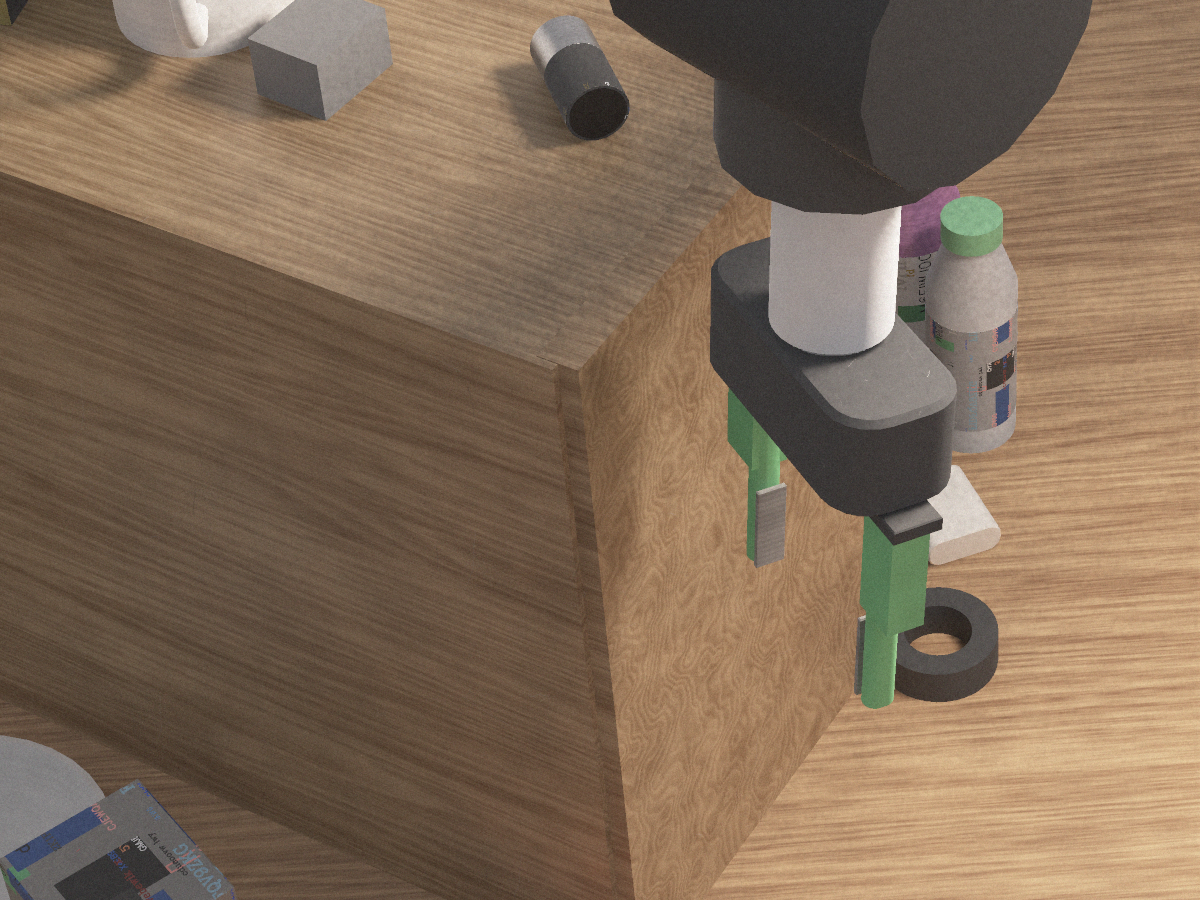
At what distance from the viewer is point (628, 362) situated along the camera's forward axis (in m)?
1.213

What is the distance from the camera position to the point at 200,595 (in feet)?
4.638

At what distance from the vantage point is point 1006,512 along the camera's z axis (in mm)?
1616

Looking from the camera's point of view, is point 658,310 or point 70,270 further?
point 70,270

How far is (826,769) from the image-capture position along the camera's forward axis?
1.504m

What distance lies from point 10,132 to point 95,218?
6.3cm

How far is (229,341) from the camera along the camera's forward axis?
1.280m

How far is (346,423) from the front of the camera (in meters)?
1.273

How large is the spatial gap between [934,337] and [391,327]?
1.511ft

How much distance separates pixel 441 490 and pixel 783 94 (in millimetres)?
308

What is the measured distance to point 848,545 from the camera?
4.823 feet

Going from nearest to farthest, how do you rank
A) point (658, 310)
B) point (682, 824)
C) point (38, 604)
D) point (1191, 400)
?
point (658, 310) < point (682, 824) < point (38, 604) < point (1191, 400)

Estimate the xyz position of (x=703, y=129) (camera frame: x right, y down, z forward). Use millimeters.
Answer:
(40, -125, 1277)

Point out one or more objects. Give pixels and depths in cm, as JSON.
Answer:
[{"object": "block", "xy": [320, 54], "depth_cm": 128.6}]

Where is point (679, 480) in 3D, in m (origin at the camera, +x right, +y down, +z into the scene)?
(0.031, 0.012, 1.287)

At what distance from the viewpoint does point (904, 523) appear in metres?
1.115

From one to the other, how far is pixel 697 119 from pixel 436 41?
0.122m

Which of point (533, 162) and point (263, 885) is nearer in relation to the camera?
point (533, 162)
